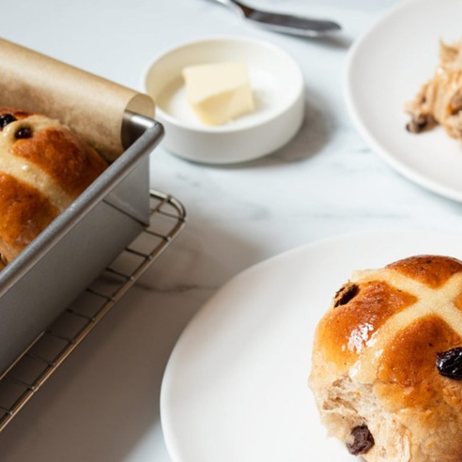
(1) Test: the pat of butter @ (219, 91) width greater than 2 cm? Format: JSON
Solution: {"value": true}
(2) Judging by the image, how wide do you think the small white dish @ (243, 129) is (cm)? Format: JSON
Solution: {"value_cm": 7.0}
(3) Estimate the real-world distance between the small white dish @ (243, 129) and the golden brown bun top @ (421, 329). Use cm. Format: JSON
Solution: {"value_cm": 16.3}
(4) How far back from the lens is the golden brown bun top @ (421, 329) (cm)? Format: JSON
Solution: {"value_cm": 44.2}
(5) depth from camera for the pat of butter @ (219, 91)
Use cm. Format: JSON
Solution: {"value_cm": 57.9}
